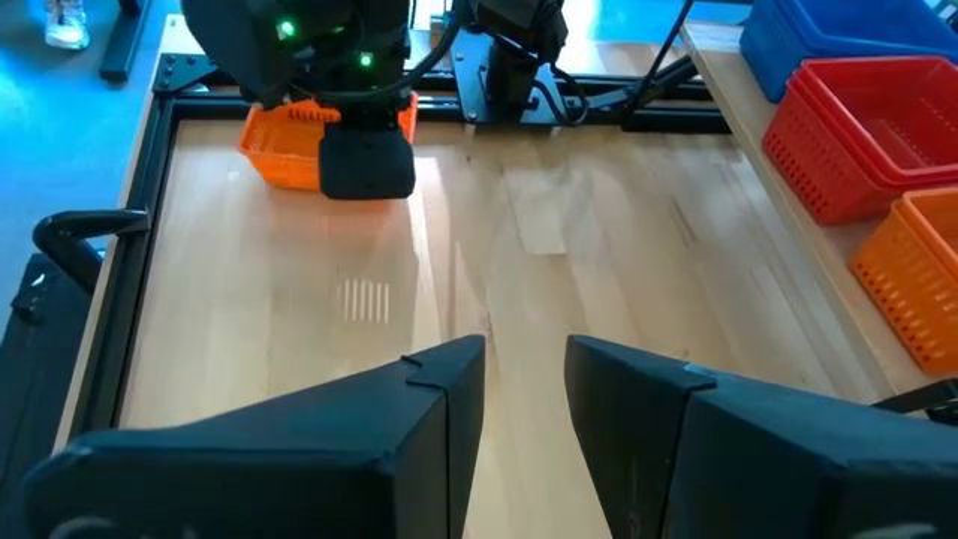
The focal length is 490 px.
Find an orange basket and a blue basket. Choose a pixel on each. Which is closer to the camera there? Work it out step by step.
Orange basket: at (906, 259), depth ≈ 31.1 cm
Blue basket: at (797, 29), depth ≈ 40.7 cm
Depths: 31.1 < 40.7
Closer to the camera: orange basket
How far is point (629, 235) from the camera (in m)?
0.546
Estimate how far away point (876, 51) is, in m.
0.392
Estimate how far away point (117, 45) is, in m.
1.692
